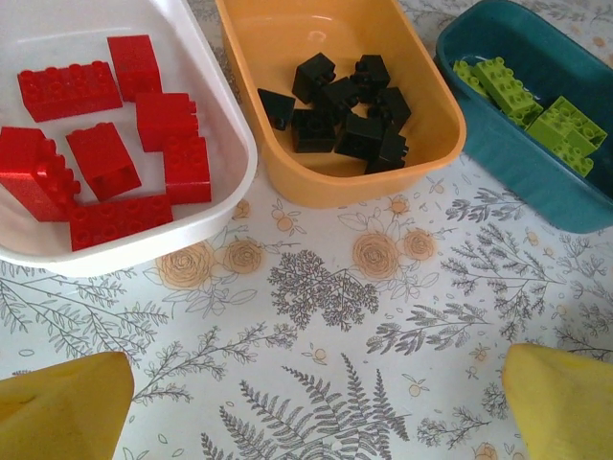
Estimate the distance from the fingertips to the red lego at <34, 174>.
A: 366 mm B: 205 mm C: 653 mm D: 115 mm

B

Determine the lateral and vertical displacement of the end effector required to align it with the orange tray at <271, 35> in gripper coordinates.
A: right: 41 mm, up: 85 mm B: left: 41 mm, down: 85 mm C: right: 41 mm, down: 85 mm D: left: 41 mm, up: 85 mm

D

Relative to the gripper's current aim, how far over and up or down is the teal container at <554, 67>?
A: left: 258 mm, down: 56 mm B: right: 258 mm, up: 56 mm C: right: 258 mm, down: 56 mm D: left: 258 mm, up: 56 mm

B

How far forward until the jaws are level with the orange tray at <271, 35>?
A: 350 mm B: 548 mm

A

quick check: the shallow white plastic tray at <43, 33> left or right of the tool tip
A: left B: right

A

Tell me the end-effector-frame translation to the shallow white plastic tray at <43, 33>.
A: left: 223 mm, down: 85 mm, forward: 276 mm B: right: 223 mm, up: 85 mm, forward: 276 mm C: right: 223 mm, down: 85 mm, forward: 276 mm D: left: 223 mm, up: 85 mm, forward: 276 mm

D

